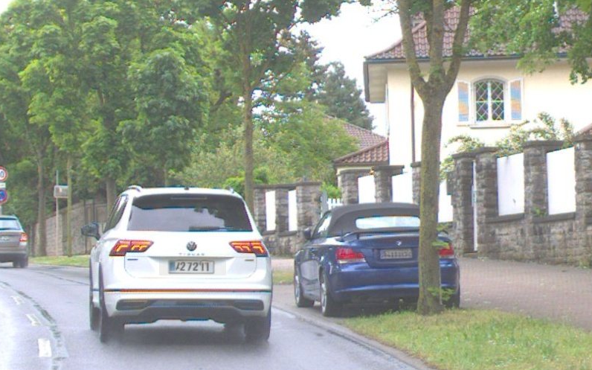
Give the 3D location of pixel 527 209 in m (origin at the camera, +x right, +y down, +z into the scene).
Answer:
(4.14, 0.43, 45.35)

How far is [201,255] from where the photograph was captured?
25987 mm

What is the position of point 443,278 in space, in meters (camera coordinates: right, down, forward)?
(1.68, 1.06, 29.07)

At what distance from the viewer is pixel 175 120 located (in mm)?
56065

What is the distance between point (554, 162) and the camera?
43607 millimetres

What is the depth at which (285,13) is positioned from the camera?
46.3 m

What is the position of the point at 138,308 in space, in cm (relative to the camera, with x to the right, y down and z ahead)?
(-161, 125, 2609)

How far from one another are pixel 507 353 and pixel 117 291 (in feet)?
23.6

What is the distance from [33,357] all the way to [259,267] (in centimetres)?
345

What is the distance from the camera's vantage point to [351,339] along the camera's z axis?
1022 inches

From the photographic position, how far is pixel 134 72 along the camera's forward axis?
220ft

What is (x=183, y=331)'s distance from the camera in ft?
88.8

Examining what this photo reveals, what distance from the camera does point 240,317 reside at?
25998 millimetres

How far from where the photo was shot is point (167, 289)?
1021 inches

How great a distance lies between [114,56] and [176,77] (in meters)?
8.81

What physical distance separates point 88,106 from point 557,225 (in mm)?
36284
